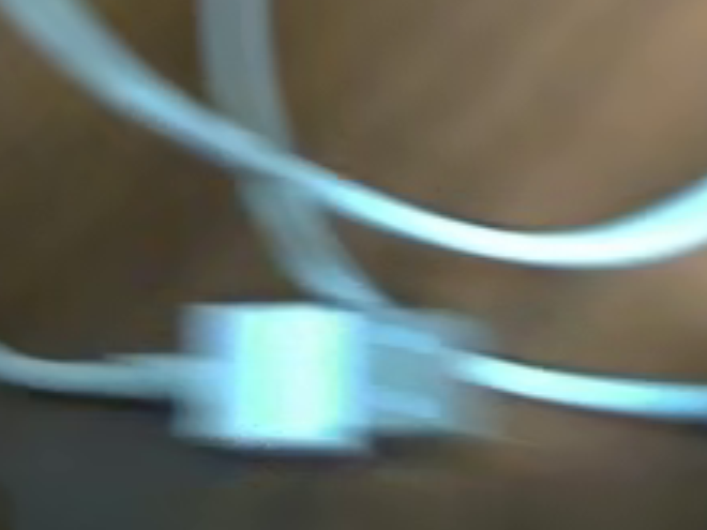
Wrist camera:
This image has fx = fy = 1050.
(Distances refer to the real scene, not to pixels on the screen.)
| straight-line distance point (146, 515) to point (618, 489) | 4.6 centimetres |
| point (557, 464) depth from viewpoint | 10.5 centimetres |
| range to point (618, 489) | 10.4 centimetres |
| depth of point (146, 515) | 10.4 centimetres |
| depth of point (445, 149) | 11.9 centimetres |
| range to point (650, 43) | 12.3 centimetres |
